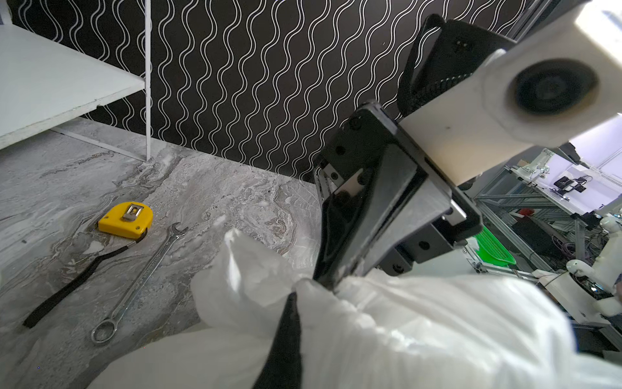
claw tip to the wrench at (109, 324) distance (m) ... 0.303
fingertip-to-yellow tape measure lateral offset (m) ... 0.269 to the left
jaw tips to the yellow tape measure forward along the gripper's axis (m) ... 0.217
